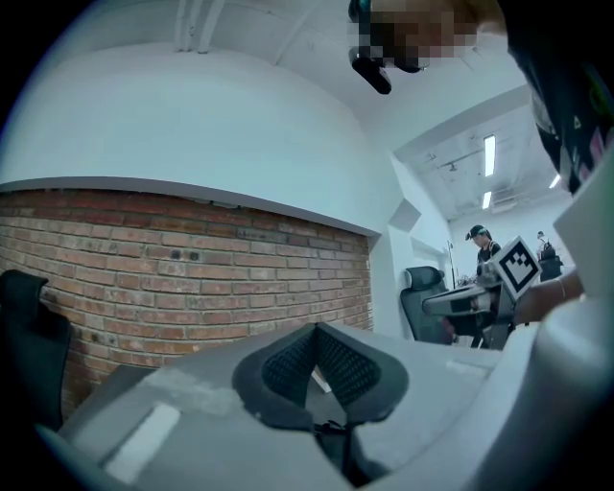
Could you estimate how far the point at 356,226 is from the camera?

32.1 inches

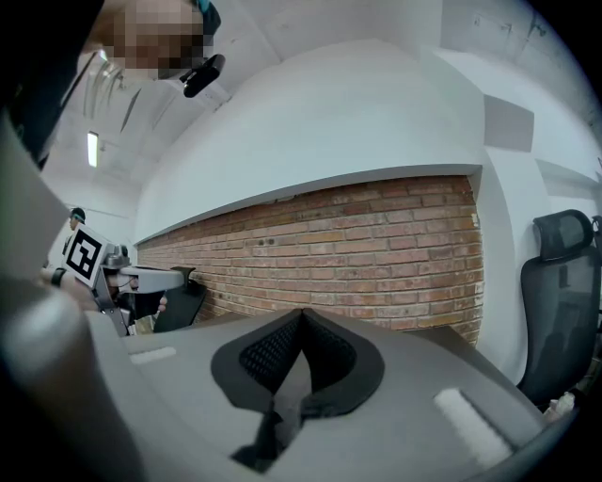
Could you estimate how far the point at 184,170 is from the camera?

44.0 inches

